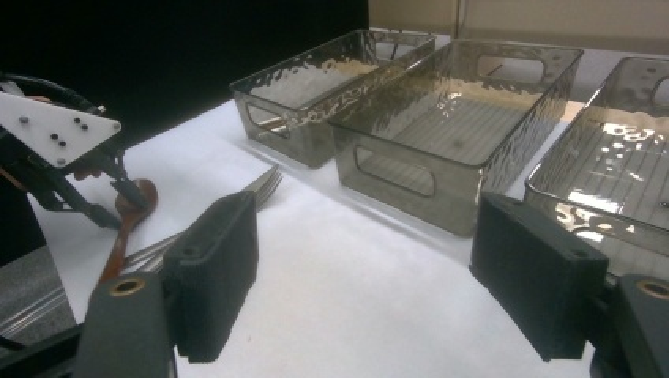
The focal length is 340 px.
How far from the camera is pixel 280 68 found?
49.1cm

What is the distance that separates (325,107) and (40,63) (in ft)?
1.585

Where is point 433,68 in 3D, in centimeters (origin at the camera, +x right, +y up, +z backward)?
(12.8, 15.6, -44.2)

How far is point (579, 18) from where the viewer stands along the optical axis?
1.992 ft

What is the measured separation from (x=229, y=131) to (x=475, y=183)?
1.237 feet

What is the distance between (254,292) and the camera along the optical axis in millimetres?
280

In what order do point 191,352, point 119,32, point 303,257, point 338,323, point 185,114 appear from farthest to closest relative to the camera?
point 185,114, point 119,32, point 303,257, point 338,323, point 191,352

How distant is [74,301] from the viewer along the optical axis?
0.990ft

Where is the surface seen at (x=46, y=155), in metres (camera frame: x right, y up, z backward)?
(-0.233, 0.028, -0.276)

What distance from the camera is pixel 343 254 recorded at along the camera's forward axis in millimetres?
298

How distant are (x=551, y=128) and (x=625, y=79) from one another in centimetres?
7.9

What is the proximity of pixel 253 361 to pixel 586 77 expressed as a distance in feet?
1.732

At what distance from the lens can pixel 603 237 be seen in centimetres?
21.0

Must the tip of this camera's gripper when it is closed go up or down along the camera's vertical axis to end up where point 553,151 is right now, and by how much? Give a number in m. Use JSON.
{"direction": "up", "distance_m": 0.033}

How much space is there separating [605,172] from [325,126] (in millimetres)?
281

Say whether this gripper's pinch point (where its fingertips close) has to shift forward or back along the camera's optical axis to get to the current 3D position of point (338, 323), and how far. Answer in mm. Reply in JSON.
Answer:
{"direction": "forward", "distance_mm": 136}

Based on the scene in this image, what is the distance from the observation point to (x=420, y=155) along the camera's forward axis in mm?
265

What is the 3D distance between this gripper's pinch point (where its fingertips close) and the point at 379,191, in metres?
0.222

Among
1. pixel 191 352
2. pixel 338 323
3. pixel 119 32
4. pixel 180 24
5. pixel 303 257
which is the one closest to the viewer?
pixel 191 352

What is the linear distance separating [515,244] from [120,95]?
2.325 feet

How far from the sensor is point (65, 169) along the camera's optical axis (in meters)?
0.305

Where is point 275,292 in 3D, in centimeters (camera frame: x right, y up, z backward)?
(-4.7, -8.3, -27.7)

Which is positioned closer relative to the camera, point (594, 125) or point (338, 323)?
point (338, 323)

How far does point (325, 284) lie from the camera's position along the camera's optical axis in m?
0.276

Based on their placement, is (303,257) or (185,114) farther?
(185,114)

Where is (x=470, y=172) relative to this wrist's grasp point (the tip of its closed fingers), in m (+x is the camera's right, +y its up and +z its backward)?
(0.090, 0.019, -0.135)

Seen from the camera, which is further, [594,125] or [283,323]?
[594,125]
